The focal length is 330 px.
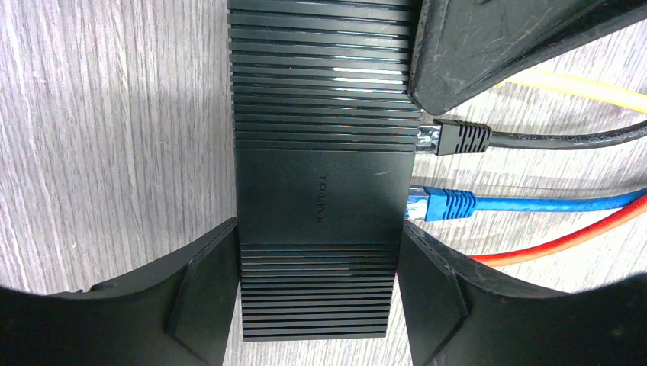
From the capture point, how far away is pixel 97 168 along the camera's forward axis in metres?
0.136

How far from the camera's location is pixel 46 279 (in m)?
0.153

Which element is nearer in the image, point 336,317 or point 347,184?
point 347,184

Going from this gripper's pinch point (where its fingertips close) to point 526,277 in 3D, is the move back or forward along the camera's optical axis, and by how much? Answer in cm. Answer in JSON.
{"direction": "forward", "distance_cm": 3.6}

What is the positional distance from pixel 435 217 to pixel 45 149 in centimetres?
16.2

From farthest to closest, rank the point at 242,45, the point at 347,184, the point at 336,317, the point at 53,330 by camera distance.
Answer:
1. the point at 336,317
2. the point at 347,184
3. the point at 242,45
4. the point at 53,330

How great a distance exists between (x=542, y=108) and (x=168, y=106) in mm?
161

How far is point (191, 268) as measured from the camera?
0.285ft

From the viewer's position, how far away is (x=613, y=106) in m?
0.151

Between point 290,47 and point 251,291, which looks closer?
point 290,47

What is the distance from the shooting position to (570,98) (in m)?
0.147

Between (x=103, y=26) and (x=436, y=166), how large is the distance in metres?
0.144

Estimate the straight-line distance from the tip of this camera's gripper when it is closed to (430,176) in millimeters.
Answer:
58

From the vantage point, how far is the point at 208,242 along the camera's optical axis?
0.354 feet

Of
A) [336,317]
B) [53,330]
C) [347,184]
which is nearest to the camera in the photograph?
[53,330]

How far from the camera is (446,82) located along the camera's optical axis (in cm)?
10.3

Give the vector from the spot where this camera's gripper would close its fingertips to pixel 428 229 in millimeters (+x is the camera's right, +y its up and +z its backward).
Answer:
(56, -5, -17)

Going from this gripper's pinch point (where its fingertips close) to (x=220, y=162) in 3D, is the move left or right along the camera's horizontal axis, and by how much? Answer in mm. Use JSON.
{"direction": "left", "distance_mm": 41}

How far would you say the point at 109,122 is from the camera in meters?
0.129

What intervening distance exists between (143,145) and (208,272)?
6.8 cm

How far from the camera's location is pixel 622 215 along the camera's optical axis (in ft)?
0.518

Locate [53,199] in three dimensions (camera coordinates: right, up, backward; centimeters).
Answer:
(-11.5, -0.7, -13.9)

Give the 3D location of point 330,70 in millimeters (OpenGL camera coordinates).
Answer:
(2, 36, -105)

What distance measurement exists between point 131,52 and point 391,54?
0.094m

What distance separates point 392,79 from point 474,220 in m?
0.096

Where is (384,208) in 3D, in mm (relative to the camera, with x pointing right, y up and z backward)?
(24, -10, -127)

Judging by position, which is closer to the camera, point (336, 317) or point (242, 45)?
point (242, 45)
